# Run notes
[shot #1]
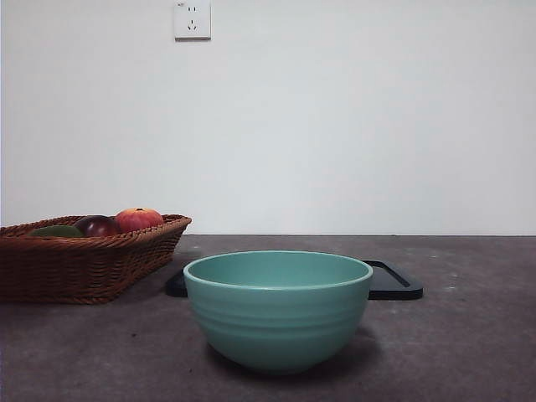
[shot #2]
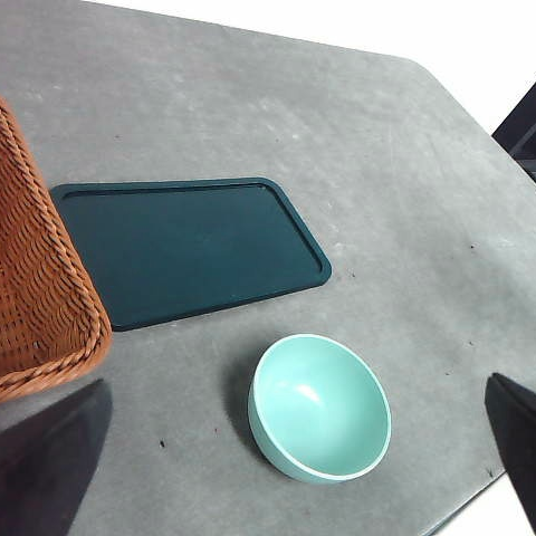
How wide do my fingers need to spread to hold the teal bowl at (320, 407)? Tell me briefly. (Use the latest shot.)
Just about 11.9 centimeters.
